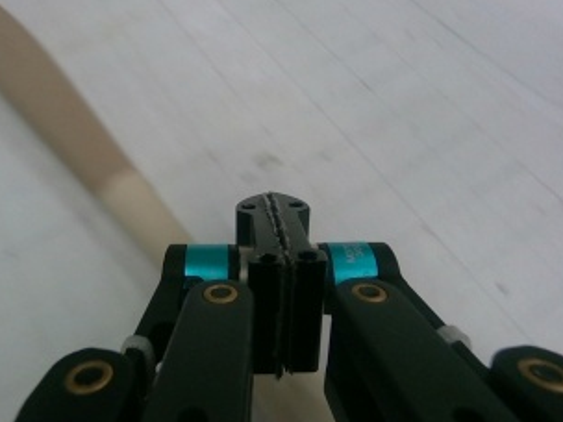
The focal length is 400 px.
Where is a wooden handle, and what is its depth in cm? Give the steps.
Location: (21, 71)
Edge pixels: (47, 144), (87, 108)
Apparent size = sqrt((87 - 47)^2 + (144 - 108)^2) = 54 px
Physical size ≈ 2.0 cm
Depth = focal length * physical size / apparent size = 400 * 2.0 / 54 = 14.8 cm
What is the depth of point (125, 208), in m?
0.132
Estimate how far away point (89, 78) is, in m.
0.160
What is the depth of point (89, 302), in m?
0.117
